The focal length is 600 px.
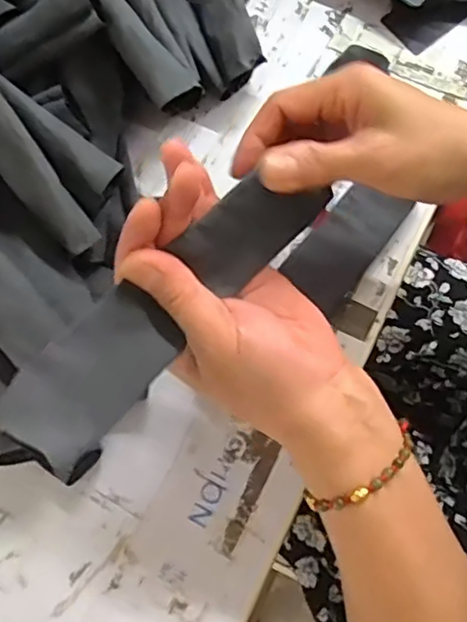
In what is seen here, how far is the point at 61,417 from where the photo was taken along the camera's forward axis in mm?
283

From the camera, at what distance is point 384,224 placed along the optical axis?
395 millimetres

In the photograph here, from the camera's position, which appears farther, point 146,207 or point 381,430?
point 381,430

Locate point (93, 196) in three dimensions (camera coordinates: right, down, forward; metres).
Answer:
(-0.085, -0.073, 0.381)

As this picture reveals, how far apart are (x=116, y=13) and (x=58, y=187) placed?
0.116 m

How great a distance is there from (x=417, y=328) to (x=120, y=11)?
0.354 m

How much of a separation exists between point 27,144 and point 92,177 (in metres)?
0.041

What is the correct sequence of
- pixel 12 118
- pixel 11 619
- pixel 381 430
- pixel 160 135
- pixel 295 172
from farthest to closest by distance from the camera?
pixel 160 135, pixel 11 619, pixel 12 118, pixel 381 430, pixel 295 172

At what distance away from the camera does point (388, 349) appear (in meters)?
0.543

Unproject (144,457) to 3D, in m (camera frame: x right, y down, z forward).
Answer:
(-0.051, 0.086, 0.403)

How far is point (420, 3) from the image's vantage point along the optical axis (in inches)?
16.07

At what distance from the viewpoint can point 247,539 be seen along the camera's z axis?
15.04 inches

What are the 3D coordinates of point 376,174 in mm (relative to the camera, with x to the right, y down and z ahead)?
(71, -68, 284)

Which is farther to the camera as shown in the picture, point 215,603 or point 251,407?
point 215,603

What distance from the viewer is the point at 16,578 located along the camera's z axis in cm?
40.7

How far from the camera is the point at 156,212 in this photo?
0.931 ft

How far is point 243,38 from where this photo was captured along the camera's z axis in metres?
0.412

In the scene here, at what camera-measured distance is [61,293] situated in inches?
15.19

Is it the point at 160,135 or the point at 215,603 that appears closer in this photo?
the point at 215,603

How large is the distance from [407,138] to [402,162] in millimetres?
12

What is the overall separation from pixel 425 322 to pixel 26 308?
32.8cm

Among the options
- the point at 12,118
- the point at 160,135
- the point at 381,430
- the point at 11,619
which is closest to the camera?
the point at 381,430

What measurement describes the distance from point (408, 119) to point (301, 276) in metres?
0.147
